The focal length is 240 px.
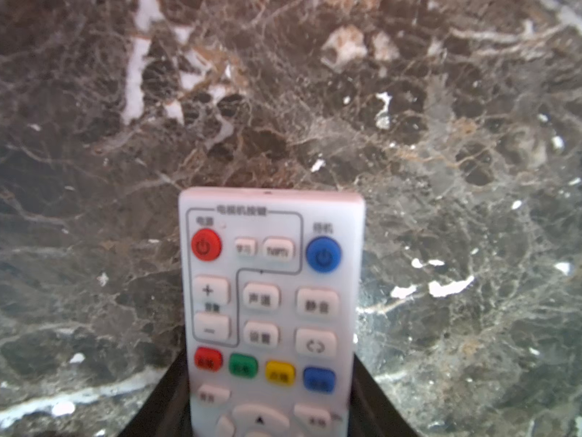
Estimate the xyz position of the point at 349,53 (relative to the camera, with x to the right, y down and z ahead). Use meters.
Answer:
(0.020, -0.056, 0.089)

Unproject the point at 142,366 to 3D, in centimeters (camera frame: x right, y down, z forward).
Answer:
(-5.9, 5.4, 9.2)

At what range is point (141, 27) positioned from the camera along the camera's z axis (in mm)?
73

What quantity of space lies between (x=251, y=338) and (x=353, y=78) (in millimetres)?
89

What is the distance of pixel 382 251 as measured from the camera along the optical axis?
0.107m

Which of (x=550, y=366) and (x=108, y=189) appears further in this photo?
(x=550, y=366)

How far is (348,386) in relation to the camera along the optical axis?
0.071m

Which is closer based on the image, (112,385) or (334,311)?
(334,311)

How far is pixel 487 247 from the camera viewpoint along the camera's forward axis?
0.118 m

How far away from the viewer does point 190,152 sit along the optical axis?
8.3 centimetres

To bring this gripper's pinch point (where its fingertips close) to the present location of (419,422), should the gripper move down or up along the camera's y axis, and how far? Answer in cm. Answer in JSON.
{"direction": "down", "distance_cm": 4.2}

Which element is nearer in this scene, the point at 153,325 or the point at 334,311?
the point at 334,311

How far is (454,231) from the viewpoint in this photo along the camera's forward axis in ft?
0.369

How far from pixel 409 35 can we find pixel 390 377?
13.3 centimetres

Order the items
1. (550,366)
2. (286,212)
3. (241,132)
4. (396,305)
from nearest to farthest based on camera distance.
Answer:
(286,212) → (241,132) → (396,305) → (550,366)

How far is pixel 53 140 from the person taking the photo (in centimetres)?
7.2

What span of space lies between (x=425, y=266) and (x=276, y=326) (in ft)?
0.250

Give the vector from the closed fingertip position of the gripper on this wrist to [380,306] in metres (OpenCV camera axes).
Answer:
(0.049, -0.013, 0.016)

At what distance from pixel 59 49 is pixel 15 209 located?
0.169 feet

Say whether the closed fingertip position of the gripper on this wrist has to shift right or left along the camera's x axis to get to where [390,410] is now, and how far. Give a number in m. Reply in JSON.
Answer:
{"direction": "right", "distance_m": 0.037}

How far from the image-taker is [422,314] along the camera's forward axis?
116 mm

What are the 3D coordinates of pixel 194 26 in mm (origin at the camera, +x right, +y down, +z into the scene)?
(-32, -59, 76)

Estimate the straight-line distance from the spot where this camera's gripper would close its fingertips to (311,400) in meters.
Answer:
0.029

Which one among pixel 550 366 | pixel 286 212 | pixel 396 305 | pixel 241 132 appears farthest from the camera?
pixel 550 366

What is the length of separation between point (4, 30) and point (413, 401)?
205 millimetres

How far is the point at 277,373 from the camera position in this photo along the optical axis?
6.9 centimetres

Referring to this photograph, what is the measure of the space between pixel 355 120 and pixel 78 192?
102 mm
